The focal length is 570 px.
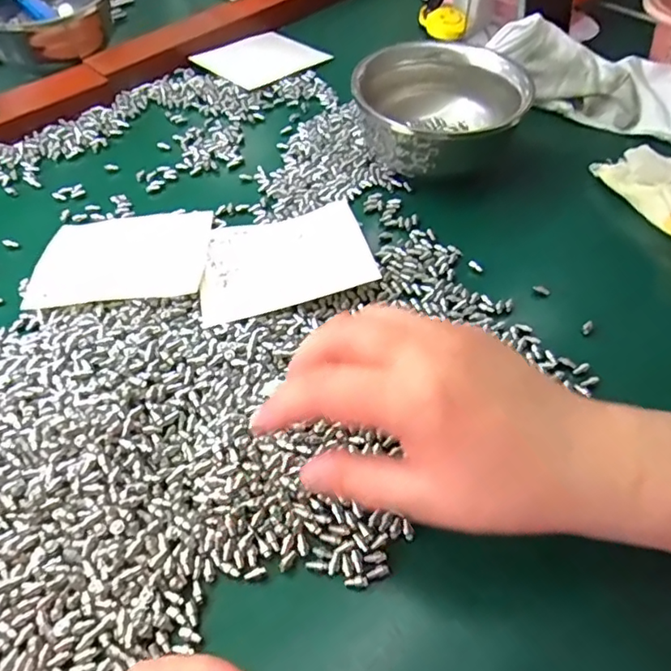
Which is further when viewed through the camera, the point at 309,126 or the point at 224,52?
the point at 224,52

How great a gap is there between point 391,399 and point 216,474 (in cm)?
11.4

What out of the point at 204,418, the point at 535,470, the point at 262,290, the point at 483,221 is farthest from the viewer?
the point at 483,221

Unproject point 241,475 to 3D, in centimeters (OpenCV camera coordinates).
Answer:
(-4.5, 6.7, 27.3)

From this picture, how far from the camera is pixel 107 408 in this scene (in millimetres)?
290

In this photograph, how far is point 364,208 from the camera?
416 mm

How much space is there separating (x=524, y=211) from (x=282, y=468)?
1.109ft

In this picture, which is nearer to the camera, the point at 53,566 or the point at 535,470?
the point at 535,470

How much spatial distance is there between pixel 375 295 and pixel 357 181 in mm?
117

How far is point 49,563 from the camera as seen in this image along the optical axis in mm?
253

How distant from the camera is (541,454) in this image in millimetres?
204

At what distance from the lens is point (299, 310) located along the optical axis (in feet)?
1.136

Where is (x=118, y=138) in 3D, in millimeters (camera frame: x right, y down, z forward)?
(-182, -165, 476)

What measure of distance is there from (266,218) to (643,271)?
282mm

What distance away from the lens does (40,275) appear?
367mm

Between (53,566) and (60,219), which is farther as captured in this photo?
(60,219)

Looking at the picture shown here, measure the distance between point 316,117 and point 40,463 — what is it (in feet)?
1.141

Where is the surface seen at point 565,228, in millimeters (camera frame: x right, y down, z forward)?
(190, -88, 469)

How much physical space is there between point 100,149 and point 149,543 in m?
0.342

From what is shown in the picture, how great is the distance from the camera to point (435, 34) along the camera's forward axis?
1.910 feet

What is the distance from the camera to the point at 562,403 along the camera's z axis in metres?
0.217

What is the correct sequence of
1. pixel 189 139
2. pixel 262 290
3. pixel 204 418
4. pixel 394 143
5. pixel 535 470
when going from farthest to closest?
1. pixel 189 139
2. pixel 394 143
3. pixel 262 290
4. pixel 204 418
5. pixel 535 470

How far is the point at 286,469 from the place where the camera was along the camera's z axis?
0.908 feet
